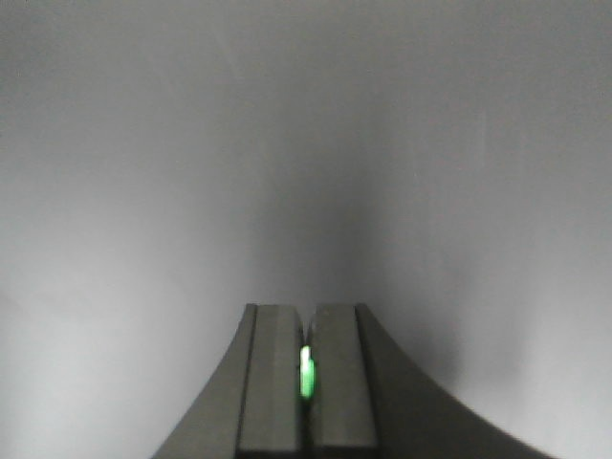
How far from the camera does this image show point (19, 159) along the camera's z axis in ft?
0.683

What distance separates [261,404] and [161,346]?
0.139 metres

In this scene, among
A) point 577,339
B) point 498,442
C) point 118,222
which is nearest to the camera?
point 498,442

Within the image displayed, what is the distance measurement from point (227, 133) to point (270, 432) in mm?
149

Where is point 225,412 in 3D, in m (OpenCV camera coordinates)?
(-0.012, 0.030, 0.073)

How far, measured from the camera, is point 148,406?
200 mm

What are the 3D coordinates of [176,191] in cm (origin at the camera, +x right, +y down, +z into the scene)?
(-5.5, -1.0, 20.1)

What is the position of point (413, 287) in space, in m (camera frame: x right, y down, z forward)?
(0.042, 0.029, 0.186)

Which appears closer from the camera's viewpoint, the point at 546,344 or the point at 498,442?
the point at 498,442

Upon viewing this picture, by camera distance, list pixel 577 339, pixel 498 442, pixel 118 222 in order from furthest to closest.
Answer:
pixel 118 222 > pixel 577 339 > pixel 498 442

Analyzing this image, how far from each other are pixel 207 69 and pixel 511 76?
0.398 feet

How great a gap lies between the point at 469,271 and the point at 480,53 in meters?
0.085

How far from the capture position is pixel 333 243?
19.3cm

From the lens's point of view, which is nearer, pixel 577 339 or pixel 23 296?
pixel 577 339

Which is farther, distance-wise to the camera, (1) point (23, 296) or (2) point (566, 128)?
(1) point (23, 296)

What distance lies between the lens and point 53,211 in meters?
0.207

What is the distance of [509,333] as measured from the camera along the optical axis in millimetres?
180

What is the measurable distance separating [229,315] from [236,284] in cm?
1.3

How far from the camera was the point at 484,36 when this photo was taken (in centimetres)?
18.5

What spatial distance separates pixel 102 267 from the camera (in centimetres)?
20.4

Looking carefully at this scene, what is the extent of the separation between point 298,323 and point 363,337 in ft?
0.046

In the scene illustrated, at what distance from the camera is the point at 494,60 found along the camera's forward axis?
185 mm

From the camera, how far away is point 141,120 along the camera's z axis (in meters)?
0.203
